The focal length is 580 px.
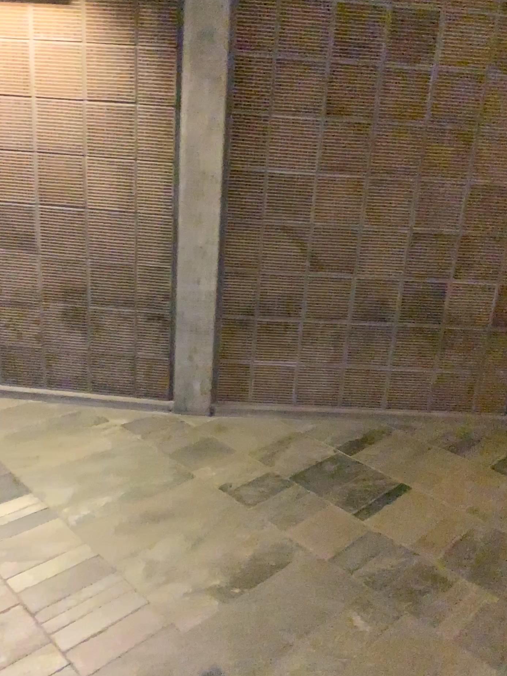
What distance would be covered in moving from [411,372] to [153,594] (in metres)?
1.90

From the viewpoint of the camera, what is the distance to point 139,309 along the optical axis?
309 centimetres

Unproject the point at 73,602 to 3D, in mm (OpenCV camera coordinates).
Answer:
(-565, 832, 1843)

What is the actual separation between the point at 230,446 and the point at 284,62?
6.09ft

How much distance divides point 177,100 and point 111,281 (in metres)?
0.96

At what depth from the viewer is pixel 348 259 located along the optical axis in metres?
3.02

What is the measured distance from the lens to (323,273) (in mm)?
3031

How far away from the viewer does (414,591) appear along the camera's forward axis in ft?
6.58

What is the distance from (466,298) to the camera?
311cm

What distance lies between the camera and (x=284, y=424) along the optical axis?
3184mm

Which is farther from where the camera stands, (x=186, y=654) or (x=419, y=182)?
(x=419, y=182)

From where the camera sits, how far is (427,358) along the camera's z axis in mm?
3207

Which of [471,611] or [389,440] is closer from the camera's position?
[471,611]

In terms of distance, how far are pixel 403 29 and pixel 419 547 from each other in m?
2.28

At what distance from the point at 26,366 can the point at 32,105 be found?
4.46ft

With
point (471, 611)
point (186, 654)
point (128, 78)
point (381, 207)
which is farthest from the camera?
point (381, 207)

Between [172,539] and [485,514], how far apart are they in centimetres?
132

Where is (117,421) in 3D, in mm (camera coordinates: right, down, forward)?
(-715, 439, 3077)

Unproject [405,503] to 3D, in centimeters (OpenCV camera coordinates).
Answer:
(66, 72, 252)

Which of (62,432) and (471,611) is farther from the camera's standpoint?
(62,432)

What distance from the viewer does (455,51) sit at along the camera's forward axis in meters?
2.73

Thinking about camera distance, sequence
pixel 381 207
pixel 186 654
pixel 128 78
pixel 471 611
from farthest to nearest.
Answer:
1. pixel 381 207
2. pixel 128 78
3. pixel 471 611
4. pixel 186 654

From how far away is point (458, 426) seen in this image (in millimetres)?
3265
